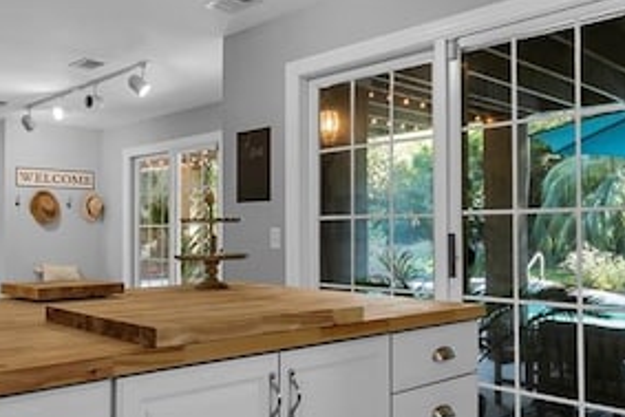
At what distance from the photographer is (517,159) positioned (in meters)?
2.90

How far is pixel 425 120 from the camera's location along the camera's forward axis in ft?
10.6

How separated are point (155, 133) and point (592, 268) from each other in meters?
5.22

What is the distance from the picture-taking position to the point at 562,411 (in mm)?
2742

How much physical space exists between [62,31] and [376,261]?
2.42 m

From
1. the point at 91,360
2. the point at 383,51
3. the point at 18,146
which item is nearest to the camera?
the point at 91,360

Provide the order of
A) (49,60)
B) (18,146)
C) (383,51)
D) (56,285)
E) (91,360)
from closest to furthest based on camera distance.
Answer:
(91,360)
(56,285)
(383,51)
(49,60)
(18,146)

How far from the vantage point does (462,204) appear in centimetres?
306

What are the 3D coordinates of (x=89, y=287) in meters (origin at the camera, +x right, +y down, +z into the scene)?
(-0.66, 0.23, 1.85)

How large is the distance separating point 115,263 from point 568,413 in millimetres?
5705

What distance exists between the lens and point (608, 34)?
266 centimetres

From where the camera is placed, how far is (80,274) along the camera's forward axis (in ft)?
24.0

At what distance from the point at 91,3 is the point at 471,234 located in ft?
7.73

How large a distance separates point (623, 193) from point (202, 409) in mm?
1966

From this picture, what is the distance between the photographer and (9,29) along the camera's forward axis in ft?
12.9

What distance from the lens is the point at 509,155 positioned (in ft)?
9.62

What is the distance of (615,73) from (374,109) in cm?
117

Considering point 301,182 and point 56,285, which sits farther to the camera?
point 301,182

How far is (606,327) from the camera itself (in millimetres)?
2637

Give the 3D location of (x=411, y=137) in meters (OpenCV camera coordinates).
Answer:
(0.47, -0.35, 3.28)

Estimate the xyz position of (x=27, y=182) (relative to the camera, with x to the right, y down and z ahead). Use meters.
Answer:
(-3.14, -0.29, 6.86)

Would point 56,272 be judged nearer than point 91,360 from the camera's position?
No

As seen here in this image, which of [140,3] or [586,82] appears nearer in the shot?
[586,82]
